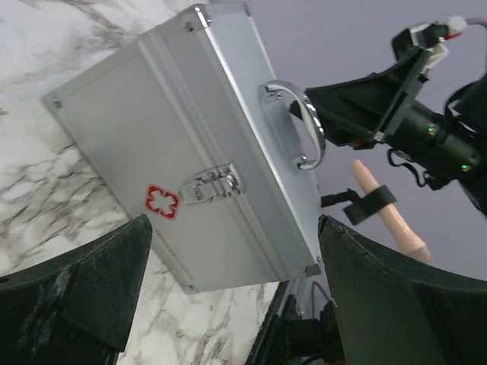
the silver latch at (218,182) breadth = 3.0 cm
